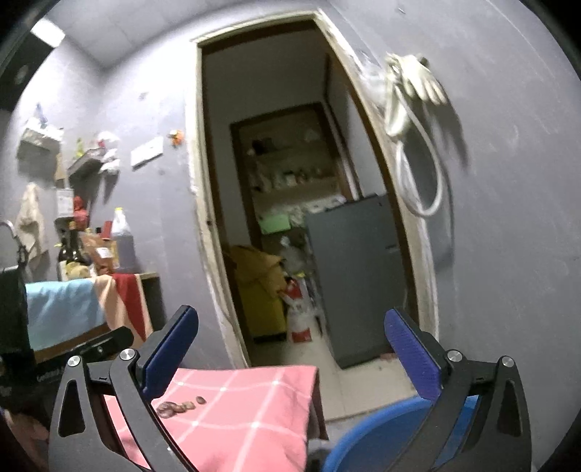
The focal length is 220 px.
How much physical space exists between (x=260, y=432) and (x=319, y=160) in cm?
207.5

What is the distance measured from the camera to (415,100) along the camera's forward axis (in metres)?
0.574

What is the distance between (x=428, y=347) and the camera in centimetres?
6.9

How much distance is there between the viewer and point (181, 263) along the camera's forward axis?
0.732 m

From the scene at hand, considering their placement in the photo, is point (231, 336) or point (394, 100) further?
point (231, 336)

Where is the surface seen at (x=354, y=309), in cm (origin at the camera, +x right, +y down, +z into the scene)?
(32.9, 33.5, 103.4)

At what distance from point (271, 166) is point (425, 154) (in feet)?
5.190

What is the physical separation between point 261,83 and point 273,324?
1991 mm

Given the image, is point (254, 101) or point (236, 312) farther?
point (254, 101)

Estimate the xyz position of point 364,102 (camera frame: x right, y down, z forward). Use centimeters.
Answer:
(30.3, -55.7, 72.6)

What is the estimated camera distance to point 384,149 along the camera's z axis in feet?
2.357

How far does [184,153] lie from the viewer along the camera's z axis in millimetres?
746

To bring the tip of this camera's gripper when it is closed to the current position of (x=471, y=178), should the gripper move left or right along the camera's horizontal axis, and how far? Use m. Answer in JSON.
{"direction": "right", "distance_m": 0.513}

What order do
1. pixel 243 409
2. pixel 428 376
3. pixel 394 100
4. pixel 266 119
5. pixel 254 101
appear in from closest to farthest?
pixel 428 376, pixel 243 409, pixel 394 100, pixel 254 101, pixel 266 119

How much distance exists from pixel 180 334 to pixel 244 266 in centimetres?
158.5

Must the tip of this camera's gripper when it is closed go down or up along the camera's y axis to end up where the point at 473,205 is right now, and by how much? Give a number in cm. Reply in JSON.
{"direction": "up", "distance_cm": 14.1}

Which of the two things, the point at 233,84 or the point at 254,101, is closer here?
the point at 233,84

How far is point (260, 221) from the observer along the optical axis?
190.0cm

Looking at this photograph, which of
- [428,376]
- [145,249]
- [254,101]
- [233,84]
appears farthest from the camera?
[254,101]

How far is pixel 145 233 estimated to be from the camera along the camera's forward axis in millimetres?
745

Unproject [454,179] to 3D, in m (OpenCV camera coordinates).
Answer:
(0.518, -0.195, 0.537)

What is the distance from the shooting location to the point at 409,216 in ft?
2.269

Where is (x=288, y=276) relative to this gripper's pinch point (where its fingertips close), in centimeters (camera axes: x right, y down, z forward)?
(0.3, 23.7, 163.0)

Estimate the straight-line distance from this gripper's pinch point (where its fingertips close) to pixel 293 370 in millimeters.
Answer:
295

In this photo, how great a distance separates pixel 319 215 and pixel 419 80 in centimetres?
75.1

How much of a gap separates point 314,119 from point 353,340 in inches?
78.03

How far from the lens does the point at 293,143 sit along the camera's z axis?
6.626 feet
